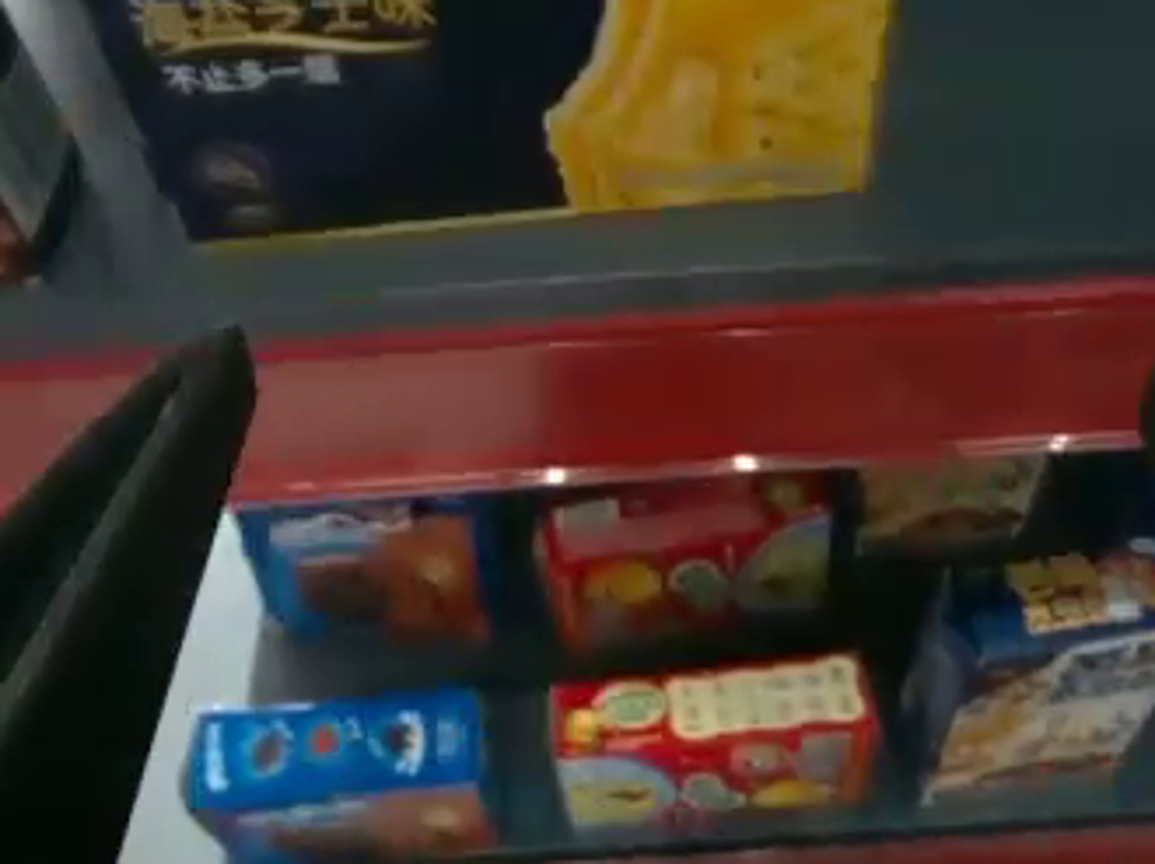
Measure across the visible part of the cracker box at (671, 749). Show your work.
Real span ~ 13.2 cm
Edge pixels: (558, 762), (875, 727)
Span in the image = sqrt((875 - 558)**2 + (762 - 727)**2) = 319 px
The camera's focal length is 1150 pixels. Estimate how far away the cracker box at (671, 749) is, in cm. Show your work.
Distance from the camera = focal length * real span / span in the image = 1150 * 13.2 / 319 = 47.6 cm
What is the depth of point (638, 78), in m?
0.175
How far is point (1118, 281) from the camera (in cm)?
19.9
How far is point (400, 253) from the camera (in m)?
0.199
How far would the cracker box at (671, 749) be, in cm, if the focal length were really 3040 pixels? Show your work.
Distance from the camera = focal length * real span / span in the image = 3040 * 13.2 / 319 = 125.8 cm
